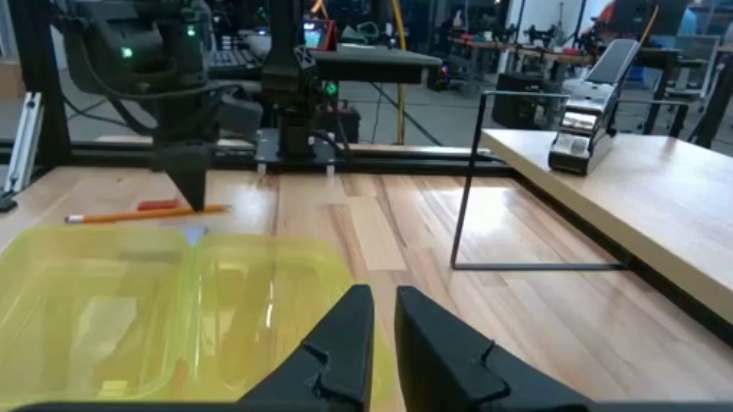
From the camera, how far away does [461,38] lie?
4542 mm

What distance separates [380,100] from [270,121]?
8.797 feet

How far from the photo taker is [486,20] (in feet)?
14.796

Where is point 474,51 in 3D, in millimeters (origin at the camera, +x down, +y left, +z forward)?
(-1483, -1032, 4571)

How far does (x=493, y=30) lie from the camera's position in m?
4.537

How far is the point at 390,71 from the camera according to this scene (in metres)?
1.227

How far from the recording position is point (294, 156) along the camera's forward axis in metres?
0.750

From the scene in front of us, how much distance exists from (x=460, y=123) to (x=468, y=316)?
3.376 meters

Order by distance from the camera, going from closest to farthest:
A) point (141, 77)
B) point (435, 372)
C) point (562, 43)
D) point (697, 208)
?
1. point (435, 372)
2. point (697, 208)
3. point (141, 77)
4. point (562, 43)

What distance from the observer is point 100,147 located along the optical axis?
0.716 m

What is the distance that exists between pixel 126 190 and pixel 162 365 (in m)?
0.371

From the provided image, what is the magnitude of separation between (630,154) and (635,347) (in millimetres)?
165

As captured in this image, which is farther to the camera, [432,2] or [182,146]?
[432,2]

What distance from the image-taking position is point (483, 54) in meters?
4.618

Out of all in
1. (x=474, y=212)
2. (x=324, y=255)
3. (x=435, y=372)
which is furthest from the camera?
(x=474, y=212)

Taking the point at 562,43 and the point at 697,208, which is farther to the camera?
the point at 562,43

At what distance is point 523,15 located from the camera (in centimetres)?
445.3

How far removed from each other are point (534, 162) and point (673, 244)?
0.125 m

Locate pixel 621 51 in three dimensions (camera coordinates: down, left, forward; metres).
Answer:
(-0.128, -0.211, 0.399)

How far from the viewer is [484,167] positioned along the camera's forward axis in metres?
0.817

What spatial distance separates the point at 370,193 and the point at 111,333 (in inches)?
16.20

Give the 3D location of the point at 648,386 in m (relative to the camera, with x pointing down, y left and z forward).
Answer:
(0.140, -0.218, 0.362)

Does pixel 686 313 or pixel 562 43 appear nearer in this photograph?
pixel 686 313
